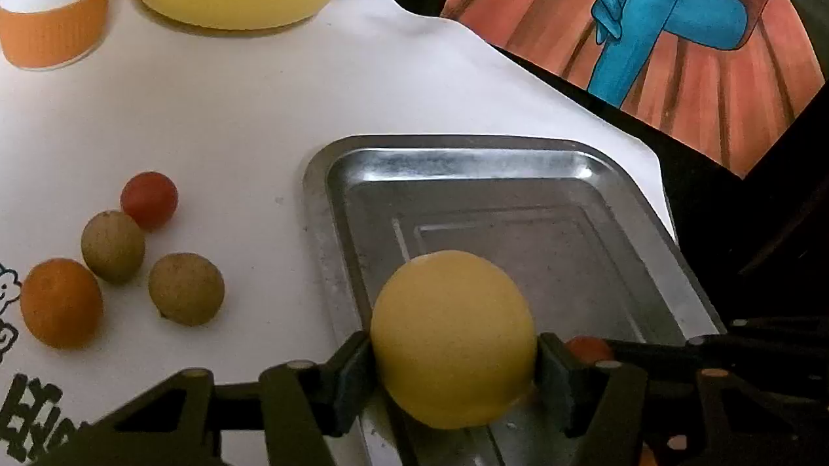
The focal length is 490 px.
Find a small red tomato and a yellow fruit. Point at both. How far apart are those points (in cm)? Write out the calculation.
Small red tomato: pixel (148, 196), depth ≈ 16.4 cm
Yellow fruit: pixel (450, 328), depth ≈ 13.1 cm
Gap in the image plane ≈ 12.6 cm
Depth gap = 16.4 - 13.1 = 3.3 cm
Distance = √(gap in the image plane² + depth gap²) = √(12.6² + 3.3²) = 13.0 cm
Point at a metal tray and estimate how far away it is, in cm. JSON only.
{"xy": [552, 211], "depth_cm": 27.7}
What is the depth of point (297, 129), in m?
0.25
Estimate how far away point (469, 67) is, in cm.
38.5
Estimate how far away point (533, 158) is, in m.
0.29
